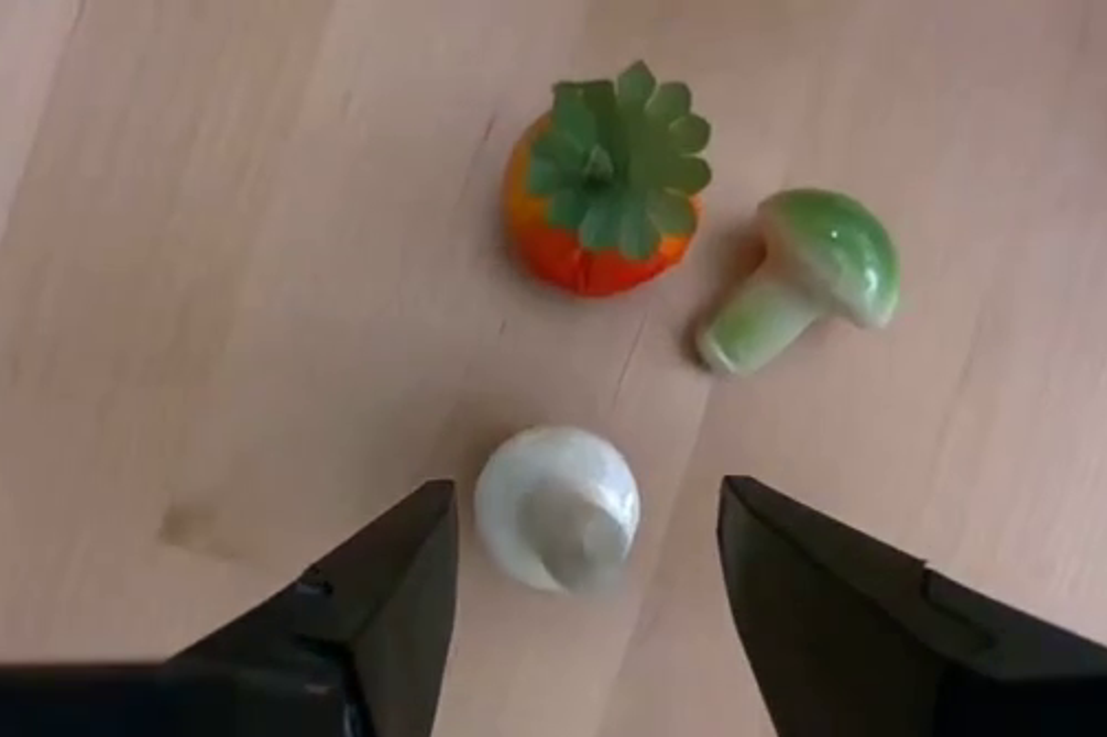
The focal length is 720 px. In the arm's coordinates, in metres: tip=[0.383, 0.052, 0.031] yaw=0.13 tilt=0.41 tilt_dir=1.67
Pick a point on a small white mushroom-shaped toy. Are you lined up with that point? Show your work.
Small white mushroom-shaped toy: at (557, 507)
Where the gripper would land: (572, 511)
Error right in the picture ~ -0.002 m
Error up in the picture ~ 0.000 m
Picture right, in the arm's axes = (cos(yaw), sin(yaw)) = (cos(0.13), sin(0.13)) = (0.992, 0.130)
Picture up, in the arm's axes = (-sin(yaw), cos(yaw)) = (-0.130, 0.992)
Move = error right * picture right + error up * picture up = -0.002 * (0.992, 0.130) + 0.000 * (-0.130, 0.992) = (-0.002, 0.000) m
New position = tip + move = (0.383, 0.052) + (-0.002, 0.000) = (0.381, 0.052) m
Length of the move = sqrt((-0.002)**2 + 0.000**2) = 0.002 m
Lined up (within 0.02 m)? 0.002 < 0.02, so yes
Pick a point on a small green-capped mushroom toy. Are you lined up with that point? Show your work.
Small green-capped mushroom toy: at (804, 278)
Where the gripper would land: (572, 511)
Error right in the picture ~ 0.040 m
Error up in the picture ~ 0.039 m
Picture right, in the arm's axes = (cos(yaw), sin(yaw)) = (cos(0.13), sin(0.13)) = (0.992, 0.130)
Picture up, in the arm's axes = (-sin(yaw), cos(yaw)) = (-0.130, 0.992)
Move = error right * picture right + error up * picture up = 0.040 * (0.992, 0.130) + 0.039 * (-0.130, 0.992) = (0.035, 0.044) m
New position = tip + move = (0.383, 0.052) + (0.035, 0.044) = (0.418, 0.096) m
Length of the move = sqrt(0.035**2 + 0.044**2) = 0.056 m
Lined up (within 0.02 m)? 0.056 >= 0.02, so no
